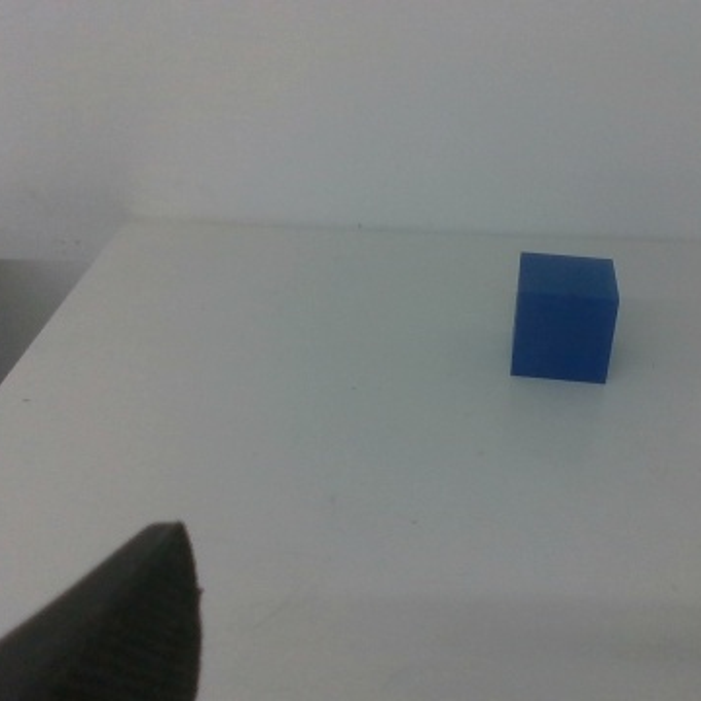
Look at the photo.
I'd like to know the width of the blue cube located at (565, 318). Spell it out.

Five centimetres

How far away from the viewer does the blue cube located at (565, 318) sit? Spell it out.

Forty-four centimetres

